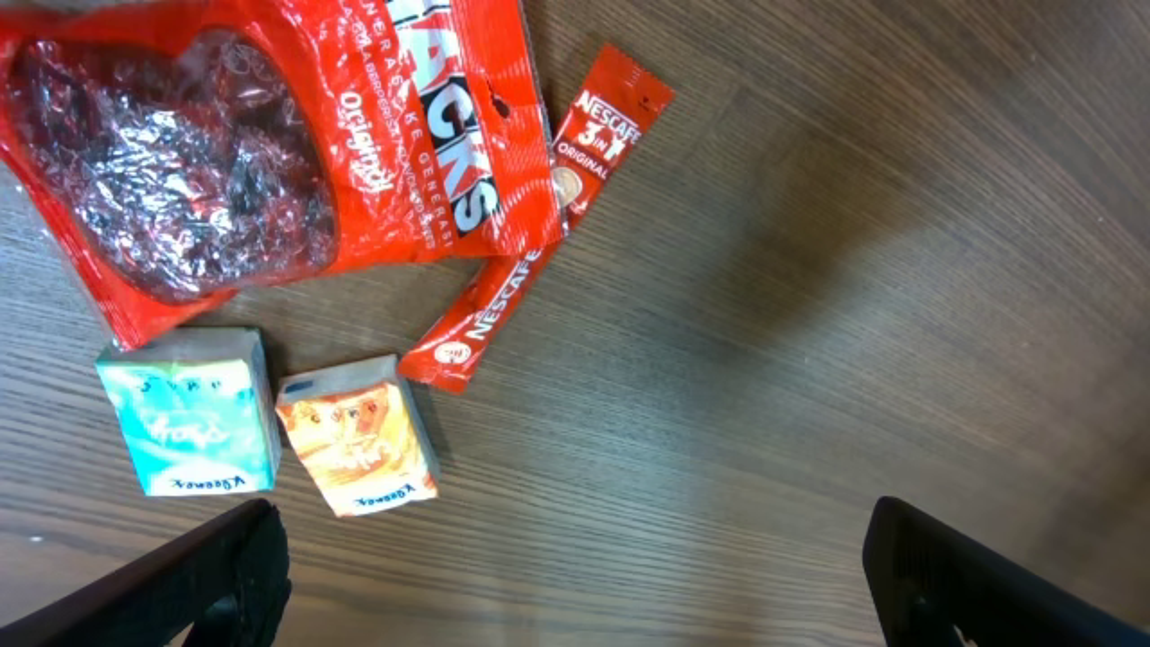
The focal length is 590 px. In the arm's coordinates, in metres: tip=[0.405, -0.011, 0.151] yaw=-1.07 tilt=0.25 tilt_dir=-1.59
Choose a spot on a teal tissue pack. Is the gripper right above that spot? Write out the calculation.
Teal tissue pack: pixel (185, 385)
Going straight down, the gripper lands at: (491, 205)
Gap right in the picture ≈ -0.119 m
Gap up in the picture ≈ -0.059 m
Picture right, in the arm's axes = (cos(yaw), sin(yaw)) = (cos(-1.07), sin(-1.07)) = (0.480, -0.877)
Picture up, in the arm's axes = (-sin(yaw), cos(yaw)) = (0.877, 0.480)
Move = gap right × picture right + gap up × picture up = -0.119 × (0.480, -0.877) + (-0.059) × (0.877, 0.480) = (-0.109, 0.076) m
New position = tip + move = (0.405, -0.011) + (-0.109, 0.076) = (0.296, 0.065) m
Length of the move = √((-0.109)² + 0.076²) = 0.133 m
Lined up (within 0.02 m)? 0.133 ≥ 0.02, so no
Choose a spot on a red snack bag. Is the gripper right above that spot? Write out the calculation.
Red snack bag: pixel (254, 141)
Going straight down, the gripper lands at: (491, 205)
Gap right in the picture ≈ -0.067 m
Gap up in the picture ≈ 0.033 m
Picture right, in the arm's axes = (cos(yaw), sin(yaw)) = (cos(-1.07), sin(-1.07)) = (0.480, -0.877)
Picture up, in the arm's axes = (-sin(yaw), cos(yaw)) = (0.877, 0.480)
Move = gap right × picture right + gap up × picture up = -0.067 × (0.480, -0.877) + 0.033 × (0.877, 0.480) = (-0.003, 0.075) m
New position = tip + move = (0.405, -0.011) + (-0.003, 0.075) = (0.402, 0.064) m
Length of the move = √((-0.003)² + 0.075²) = 0.075 m
Lined up (within 0.02 m)? 0.075 ≥ 0.02, so no
